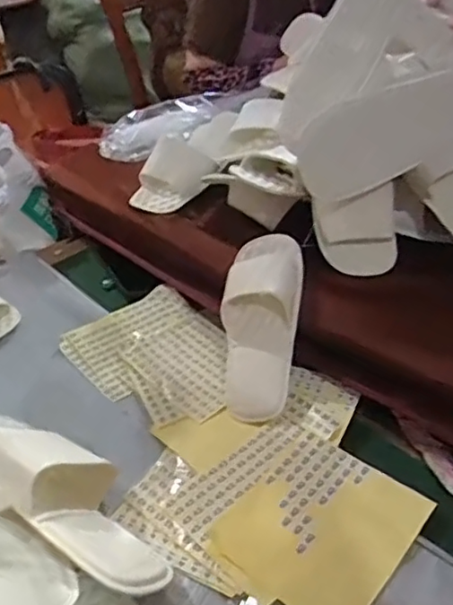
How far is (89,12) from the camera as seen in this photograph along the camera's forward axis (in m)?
2.461

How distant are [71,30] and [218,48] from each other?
1232 millimetres

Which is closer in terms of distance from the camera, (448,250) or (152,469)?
(152,469)

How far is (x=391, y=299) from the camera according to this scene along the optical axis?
708mm

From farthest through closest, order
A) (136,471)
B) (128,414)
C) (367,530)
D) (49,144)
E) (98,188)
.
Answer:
(49,144) > (98,188) > (128,414) > (136,471) > (367,530)

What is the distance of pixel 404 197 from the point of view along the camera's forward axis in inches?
29.73

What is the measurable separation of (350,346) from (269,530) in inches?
8.56

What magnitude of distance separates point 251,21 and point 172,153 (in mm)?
754

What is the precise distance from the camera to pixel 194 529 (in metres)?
0.599

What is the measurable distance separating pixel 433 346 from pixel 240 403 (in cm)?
23.0

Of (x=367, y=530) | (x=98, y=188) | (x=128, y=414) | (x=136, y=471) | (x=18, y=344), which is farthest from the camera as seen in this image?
(x=98, y=188)

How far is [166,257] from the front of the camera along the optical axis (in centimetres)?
90.2

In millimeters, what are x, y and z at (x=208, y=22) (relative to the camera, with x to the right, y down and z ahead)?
(-42, -675, 1526)

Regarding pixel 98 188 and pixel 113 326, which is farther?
pixel 98 188

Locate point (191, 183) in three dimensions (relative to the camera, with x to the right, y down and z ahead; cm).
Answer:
(-5.1, -17.7, 93.4)

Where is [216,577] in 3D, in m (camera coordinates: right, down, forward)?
(-0.009, 0.251, 0.555)

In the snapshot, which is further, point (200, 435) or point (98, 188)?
point (98, 188)

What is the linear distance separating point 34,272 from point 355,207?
0.538 meters

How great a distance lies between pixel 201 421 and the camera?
2.349ft

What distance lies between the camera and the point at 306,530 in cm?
58.2

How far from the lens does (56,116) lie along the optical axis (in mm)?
1627

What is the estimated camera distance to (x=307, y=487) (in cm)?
61.8

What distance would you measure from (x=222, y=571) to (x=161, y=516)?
0.304 ft
